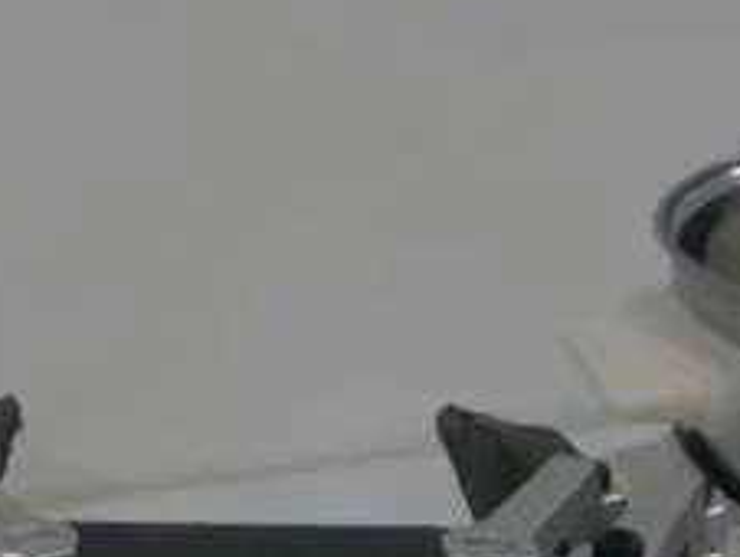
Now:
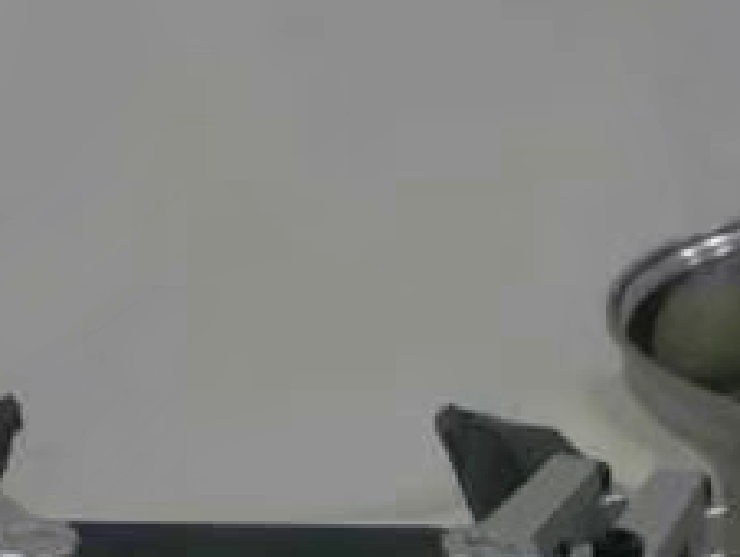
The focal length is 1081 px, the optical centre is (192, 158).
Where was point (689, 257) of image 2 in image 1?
[739, 176]
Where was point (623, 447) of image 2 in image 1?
[671, 357]
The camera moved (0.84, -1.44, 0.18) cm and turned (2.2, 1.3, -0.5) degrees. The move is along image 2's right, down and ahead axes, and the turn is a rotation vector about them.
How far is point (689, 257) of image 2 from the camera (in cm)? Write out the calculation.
Same point in image 1: (739, 176)
Lens distortion: small
Corrected for the turn = (739, 176) rotated by (-2.2, -1.3, 0.5) degrees = (709, 222)
Shift in y = 222 − 257 = -35 px
Pixels from centre = 222 − 158 = 64 px
Depth = (focal length × move down − pixels from centre × move ahead) ÷ shift = (1081 × (-1.44) − 64 × 0.18) ÷ (-35) = (-1556.64 − 11.52) ÷ (-35) = -1568.16 ÷ (-35) = 44.8 cm
